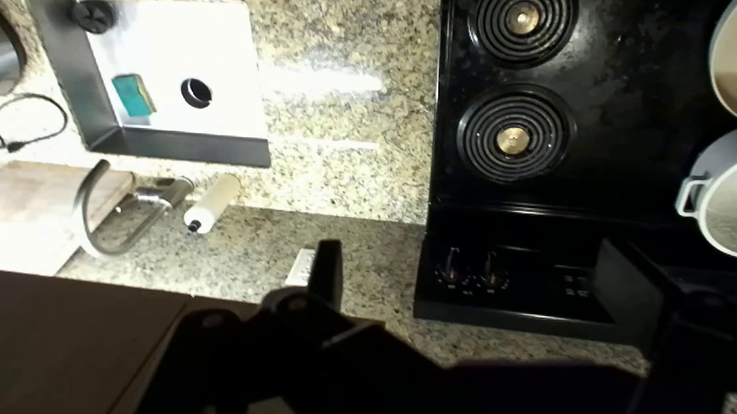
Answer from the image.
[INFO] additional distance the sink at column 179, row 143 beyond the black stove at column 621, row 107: 38.9 cm
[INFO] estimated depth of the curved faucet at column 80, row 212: 92.8 cm
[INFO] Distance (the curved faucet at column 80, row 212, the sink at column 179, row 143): 40.2 cm
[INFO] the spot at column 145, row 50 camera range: 121.5 cm
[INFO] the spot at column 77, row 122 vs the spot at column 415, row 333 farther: the spot at column 77, row 122
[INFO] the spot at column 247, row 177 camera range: 120.8 cm
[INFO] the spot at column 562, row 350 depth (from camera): 86.8 cm
